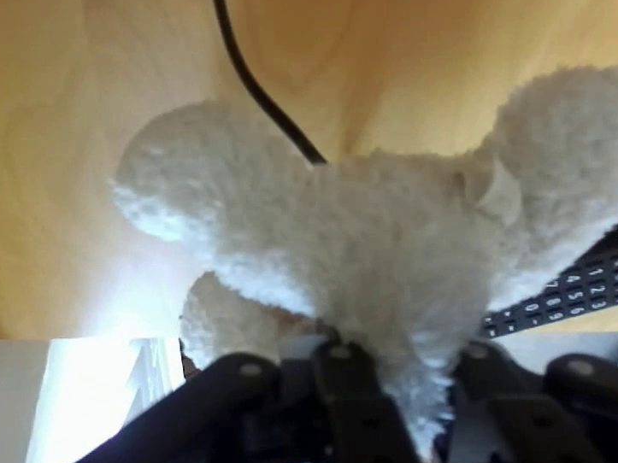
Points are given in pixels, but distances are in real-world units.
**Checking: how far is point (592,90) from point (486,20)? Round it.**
About 11 cm.

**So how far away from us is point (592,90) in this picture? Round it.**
About 15 cm.

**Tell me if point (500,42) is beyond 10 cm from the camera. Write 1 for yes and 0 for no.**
1

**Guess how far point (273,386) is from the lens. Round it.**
About 12 cm.

